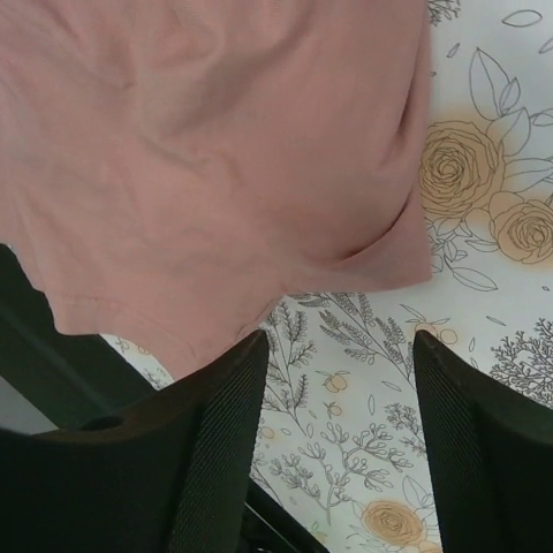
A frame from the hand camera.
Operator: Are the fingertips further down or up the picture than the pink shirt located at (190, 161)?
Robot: The fingertips are further down in the picture.
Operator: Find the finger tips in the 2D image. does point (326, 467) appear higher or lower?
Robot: In the 2D image, point (326, 467) appears lower than the finger tips.
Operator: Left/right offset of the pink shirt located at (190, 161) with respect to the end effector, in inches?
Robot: Just about 3 inches to the left.
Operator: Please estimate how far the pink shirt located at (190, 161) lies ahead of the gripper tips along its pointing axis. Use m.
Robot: The pink shirt located at (190, 161) is 0.10 metres ahead.
